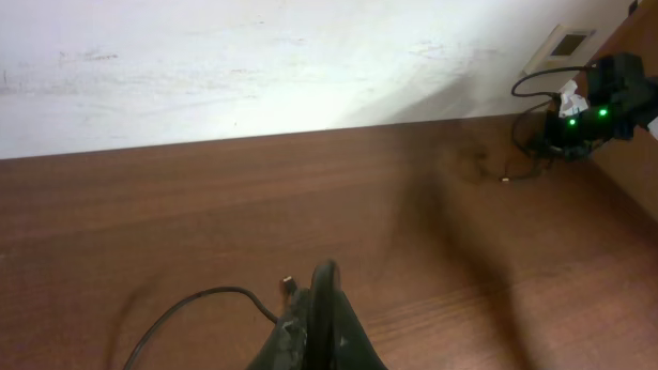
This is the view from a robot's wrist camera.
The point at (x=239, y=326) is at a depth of 449 millimetres.
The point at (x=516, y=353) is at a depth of 523 millimetres.
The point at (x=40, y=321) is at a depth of 397 millimetres.
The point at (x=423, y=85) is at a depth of 739 millimetres.
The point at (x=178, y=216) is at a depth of 526 millimetres.
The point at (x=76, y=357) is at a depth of 384 millimetres.
